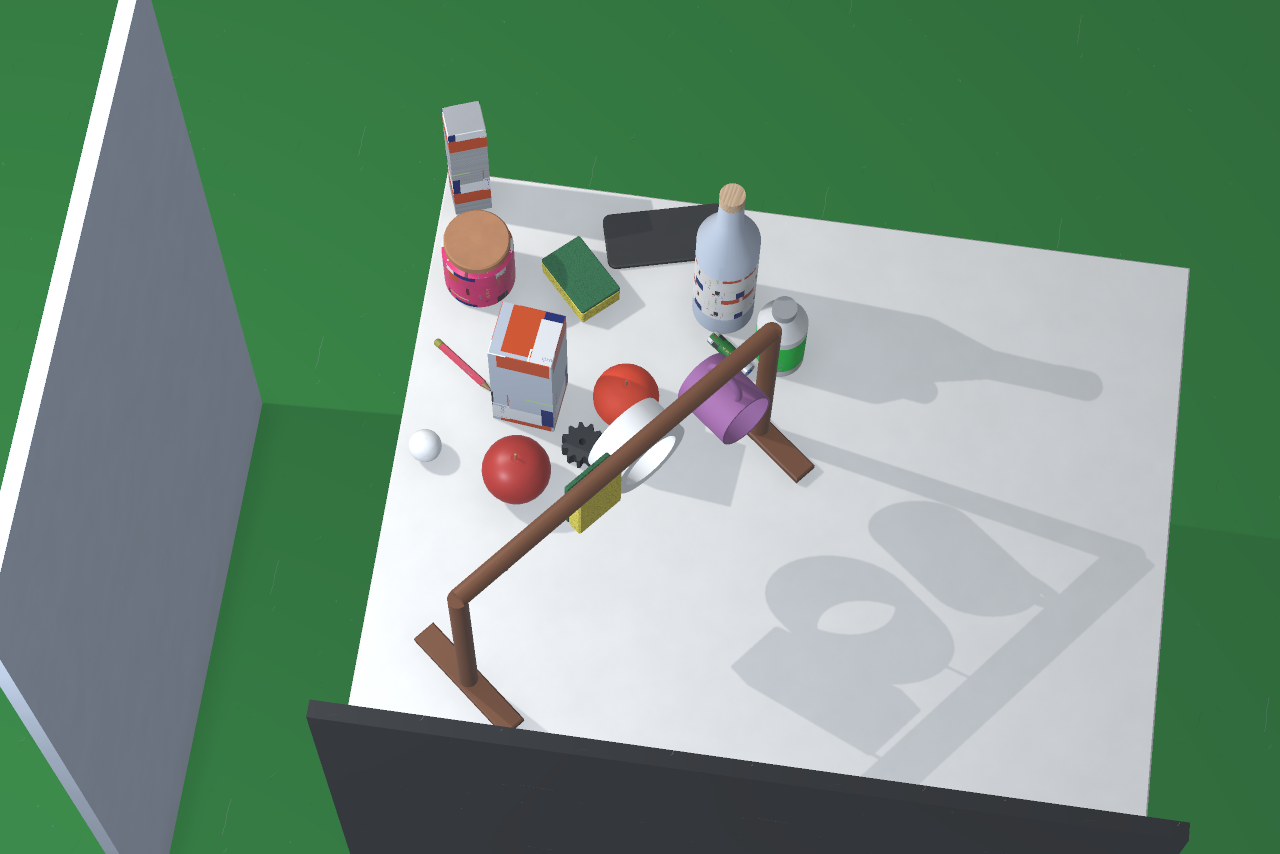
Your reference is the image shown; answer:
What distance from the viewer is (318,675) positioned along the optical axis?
4.392 meters

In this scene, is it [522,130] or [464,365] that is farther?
[522,130]

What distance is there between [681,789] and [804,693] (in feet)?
0.894

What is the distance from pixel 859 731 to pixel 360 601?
1.207 meters

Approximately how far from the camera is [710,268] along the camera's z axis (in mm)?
3475

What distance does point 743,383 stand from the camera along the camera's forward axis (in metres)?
3.343

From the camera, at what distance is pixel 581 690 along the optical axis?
11.339ft

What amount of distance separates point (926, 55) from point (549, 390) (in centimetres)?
156.2

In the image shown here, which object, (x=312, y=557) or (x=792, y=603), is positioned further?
(x=312, y=557)

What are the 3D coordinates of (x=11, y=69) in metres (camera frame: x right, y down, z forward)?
(-1.014, -0.577, 4.776)

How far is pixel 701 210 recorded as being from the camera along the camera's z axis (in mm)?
3687

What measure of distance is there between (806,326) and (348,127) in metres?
1.429

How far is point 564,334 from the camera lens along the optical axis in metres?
3.452

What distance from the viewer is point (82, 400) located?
3.369 metres

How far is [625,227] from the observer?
144.75 inches

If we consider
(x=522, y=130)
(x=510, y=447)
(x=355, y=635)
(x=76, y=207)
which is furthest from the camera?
(x=522, y=130)

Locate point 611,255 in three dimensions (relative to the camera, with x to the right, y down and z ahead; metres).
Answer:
(-0.035, -0.212, 3.662)
